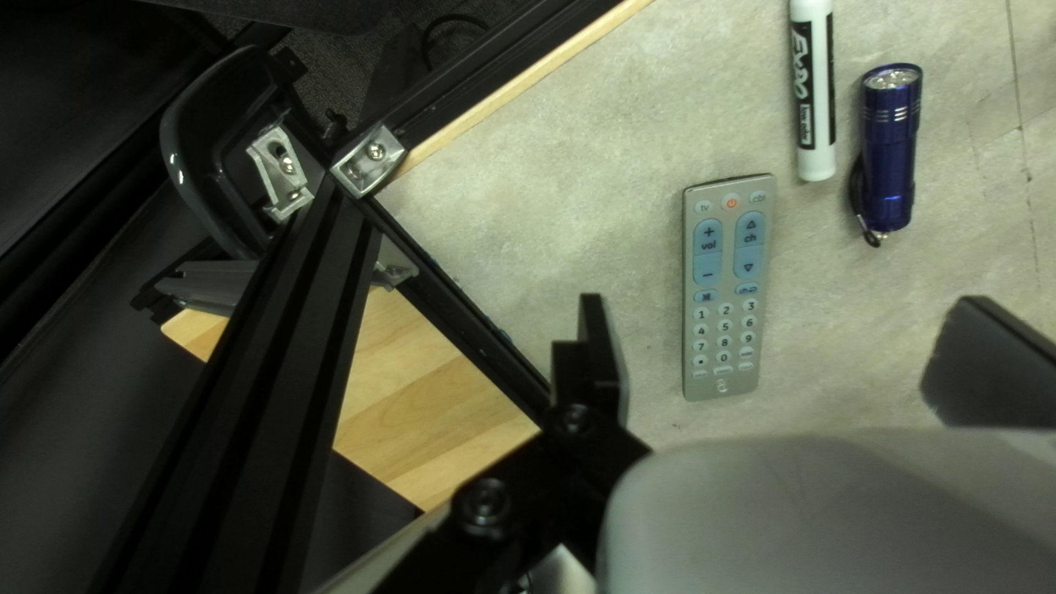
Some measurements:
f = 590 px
Q1. Should the operator aim the camera further right or left to push the remote out of the frame sooner?
A1. left

Q2. Suppose the remote gets bumped leftward in the photo. Does that move it toward the centre?
A2. yes

Q3. Which image half, left or right, should the arm drop a lid in so it is on the other side from the blue flashlight?
A3. left

Q4. Suppose the image is mirrored across its horizontal midline. Is the blue flashlight then left or right of centre?
A4. right

